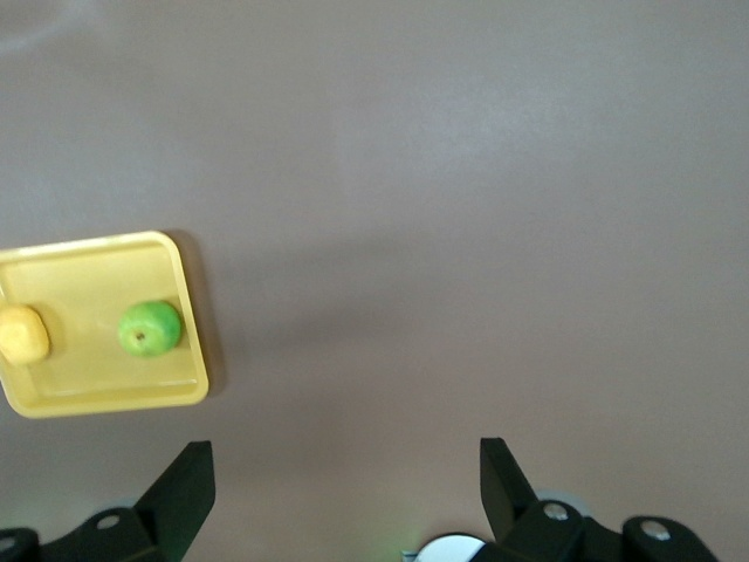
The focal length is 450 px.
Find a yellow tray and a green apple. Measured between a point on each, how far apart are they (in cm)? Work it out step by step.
Yellow tray: at (82, 283), depth ≈ 68.4 cm
Green apple: at (149, 330), depth ≈ 62.3 cm
Difference across the image ≈ 14.8 cm
Depth difference = 68.4 - 62.3 = 6.1 cm
Total distance = √(difference across the image² + depth difference²) = √(14.8² + 6.1²) = 16.0 cm
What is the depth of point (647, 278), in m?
0.616
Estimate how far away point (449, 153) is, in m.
0.600
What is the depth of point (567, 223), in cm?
60.8
